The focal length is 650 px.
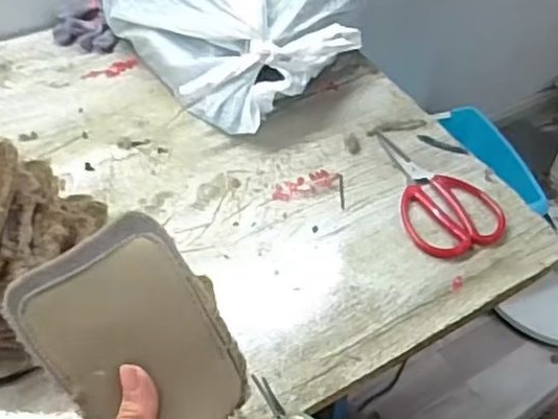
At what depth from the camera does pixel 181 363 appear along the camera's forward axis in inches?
14.26

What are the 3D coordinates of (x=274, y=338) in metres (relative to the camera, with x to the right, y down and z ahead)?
(-0.003, 0.111, 0.548)

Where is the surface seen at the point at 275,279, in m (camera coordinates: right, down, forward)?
(-0.001, 0.065, 0.594)

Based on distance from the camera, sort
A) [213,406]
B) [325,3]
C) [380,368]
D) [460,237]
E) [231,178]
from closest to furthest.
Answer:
[213,406], [380,368], [460,237], [231,178], [325,3]

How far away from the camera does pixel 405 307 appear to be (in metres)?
0.568

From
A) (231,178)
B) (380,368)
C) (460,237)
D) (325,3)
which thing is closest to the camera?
(380,368)

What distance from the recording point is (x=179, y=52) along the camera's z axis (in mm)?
761

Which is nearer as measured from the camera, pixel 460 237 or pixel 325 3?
pixel 460 237

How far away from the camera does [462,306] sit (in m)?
0.566

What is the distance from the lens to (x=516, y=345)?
1182 millimetres

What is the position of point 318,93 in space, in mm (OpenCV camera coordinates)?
(50, -134, 796)

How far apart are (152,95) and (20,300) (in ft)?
1.487

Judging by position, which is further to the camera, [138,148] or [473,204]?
[138,148]

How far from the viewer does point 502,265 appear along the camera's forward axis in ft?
1.973

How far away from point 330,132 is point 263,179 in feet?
0.345

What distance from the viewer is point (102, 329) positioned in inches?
14.34

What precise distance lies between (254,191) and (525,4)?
4.089 feet

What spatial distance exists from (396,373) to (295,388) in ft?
2.116

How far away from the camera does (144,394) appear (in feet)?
1.145

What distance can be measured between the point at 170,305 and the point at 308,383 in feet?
0.629

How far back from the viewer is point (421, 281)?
58.9 cm

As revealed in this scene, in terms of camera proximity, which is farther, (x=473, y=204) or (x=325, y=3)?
(x=325, y=3)

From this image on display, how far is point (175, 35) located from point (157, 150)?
13.2cm
